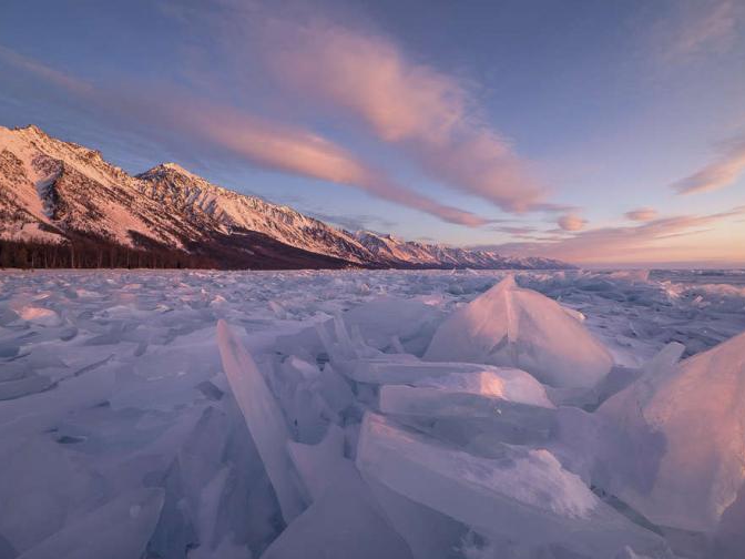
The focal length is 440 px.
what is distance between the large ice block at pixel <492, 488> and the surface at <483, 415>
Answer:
Approx. 0.20 m.
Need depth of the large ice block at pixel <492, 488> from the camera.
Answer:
Approx. 1.21 m.
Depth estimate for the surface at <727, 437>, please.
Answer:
Approx. 1.22 m.
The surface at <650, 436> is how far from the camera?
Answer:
Approx. 1.23 m.
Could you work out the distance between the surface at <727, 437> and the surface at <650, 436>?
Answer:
Approx. 0.21 m.
